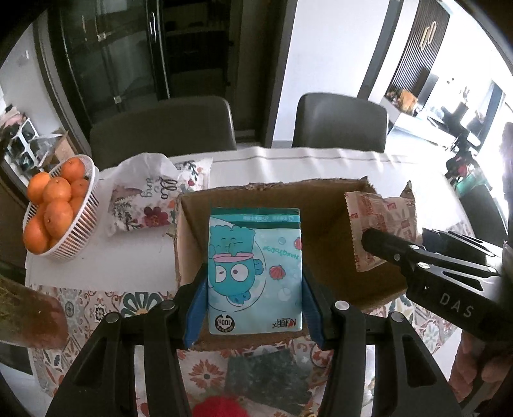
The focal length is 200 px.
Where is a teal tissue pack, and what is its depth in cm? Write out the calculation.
Position in the image: (254, 273)
Edge pixels: (207, 271), (301, 271)
Apparent span = 301 - 207 = 94 px
True span ~ 5.0 cm
Depth = focal length * true span / apparent span = 200 * 5.0 / 94 = 10.6 cm
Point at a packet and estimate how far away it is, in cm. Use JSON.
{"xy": [381, 224], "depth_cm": 12.8}
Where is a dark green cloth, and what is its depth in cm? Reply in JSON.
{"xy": [269, 378], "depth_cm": 20.1}
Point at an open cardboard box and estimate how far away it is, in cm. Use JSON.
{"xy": [320, 205], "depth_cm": 24.2}
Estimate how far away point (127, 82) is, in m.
0.850
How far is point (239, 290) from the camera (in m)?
0.097
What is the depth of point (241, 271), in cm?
9.9
